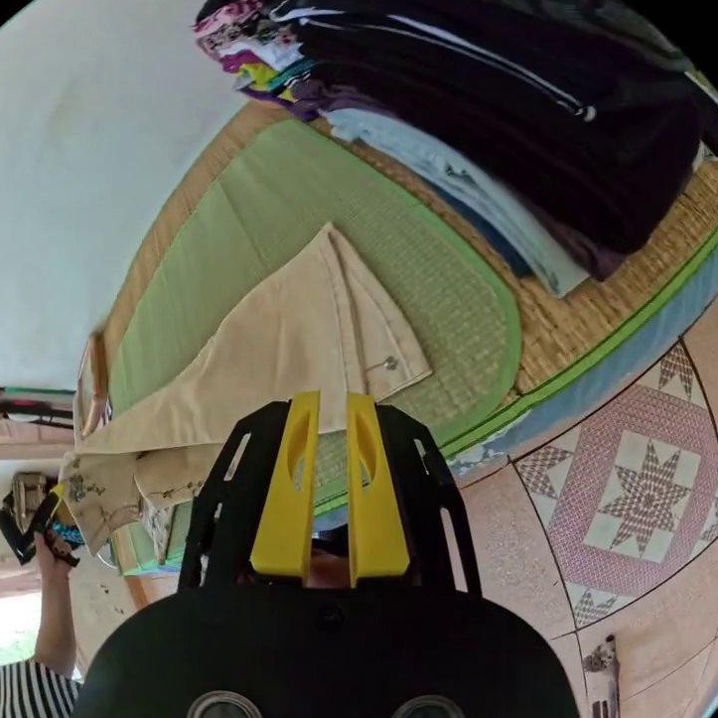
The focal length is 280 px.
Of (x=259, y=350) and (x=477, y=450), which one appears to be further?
(x=259, y=350)

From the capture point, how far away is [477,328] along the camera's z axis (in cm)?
22.5

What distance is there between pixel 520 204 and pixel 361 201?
188 millimetres

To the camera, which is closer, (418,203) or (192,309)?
(418,203)

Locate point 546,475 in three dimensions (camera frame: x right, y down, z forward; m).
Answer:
(0.479, 0.268, 0.568)

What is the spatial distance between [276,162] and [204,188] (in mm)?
268

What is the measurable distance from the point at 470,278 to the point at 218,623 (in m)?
0.268

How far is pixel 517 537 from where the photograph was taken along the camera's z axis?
1.861 ft

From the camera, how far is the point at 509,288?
216mm

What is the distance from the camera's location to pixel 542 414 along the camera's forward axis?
0.648ft

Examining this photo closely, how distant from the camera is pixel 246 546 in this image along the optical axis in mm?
53

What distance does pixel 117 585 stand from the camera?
148.1cm

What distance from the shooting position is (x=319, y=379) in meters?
0.290

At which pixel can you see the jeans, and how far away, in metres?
(298,335), 0.316 metres

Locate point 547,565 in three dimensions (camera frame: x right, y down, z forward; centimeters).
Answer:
(52.6, 51.5, 50.7)

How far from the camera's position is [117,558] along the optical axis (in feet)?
1.915

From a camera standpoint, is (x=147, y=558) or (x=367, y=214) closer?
(x=367, y=214)

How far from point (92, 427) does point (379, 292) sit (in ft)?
3.886
